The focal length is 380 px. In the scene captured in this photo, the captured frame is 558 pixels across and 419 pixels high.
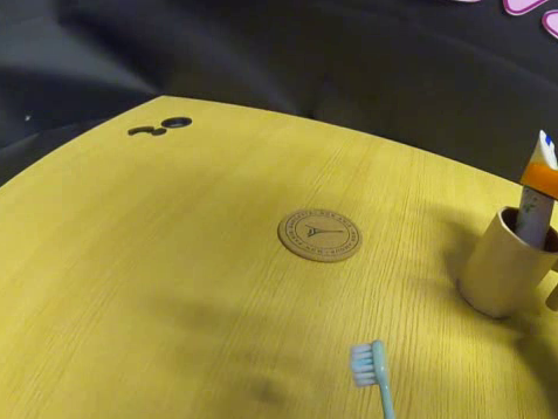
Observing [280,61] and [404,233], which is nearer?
[404,233]

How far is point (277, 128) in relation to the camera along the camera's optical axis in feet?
2.166

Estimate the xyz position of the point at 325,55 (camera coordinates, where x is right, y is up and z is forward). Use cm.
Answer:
(5.6, 30.0, 59.3)

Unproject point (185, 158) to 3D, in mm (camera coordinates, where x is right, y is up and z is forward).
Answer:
(-142, 90, 550)

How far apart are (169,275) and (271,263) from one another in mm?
106

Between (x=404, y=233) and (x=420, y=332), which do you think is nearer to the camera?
(x=420, y=332)

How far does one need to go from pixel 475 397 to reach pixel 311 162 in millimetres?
430

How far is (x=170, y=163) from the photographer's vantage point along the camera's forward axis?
0.538 m

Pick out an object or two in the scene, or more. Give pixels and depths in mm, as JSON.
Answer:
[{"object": "beige cup", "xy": [504, 265], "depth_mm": 307}, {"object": "round brown coaster", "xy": [321, 234], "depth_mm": 426}, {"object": "yellow desktop", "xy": [118, 336], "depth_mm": 292}, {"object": "white toothpaste tube", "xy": [537, 200], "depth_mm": 292}]

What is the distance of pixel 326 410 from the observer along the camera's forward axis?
0.241 m

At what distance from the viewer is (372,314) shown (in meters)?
0.329

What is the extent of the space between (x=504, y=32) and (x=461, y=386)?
55.9 centimetres

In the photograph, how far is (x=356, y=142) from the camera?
2.127 feet

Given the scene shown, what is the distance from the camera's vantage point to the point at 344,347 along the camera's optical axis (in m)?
0.294

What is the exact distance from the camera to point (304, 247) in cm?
40.3

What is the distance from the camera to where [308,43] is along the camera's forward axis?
0.586 meters

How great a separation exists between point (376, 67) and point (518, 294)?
0.464 m

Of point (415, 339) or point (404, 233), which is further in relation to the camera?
point (404, 233)
